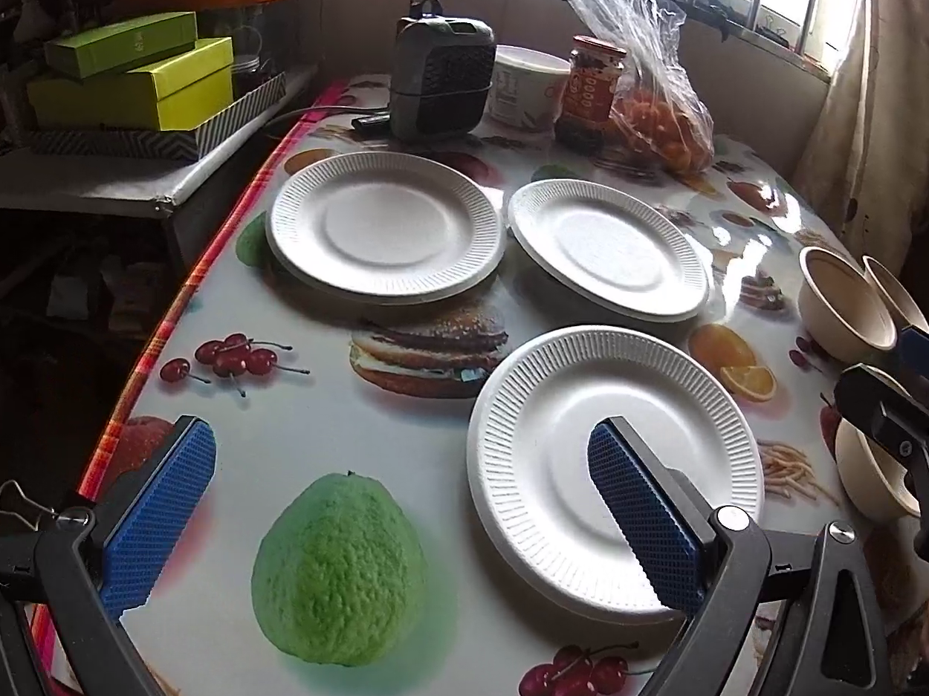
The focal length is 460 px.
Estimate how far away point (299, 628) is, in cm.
14.6
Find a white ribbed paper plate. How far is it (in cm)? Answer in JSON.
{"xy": [605, 244], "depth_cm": 34.4}
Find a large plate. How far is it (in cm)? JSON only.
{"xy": [373, 226], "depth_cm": 34.4}
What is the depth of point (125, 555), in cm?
6.1
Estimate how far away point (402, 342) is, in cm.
26.7
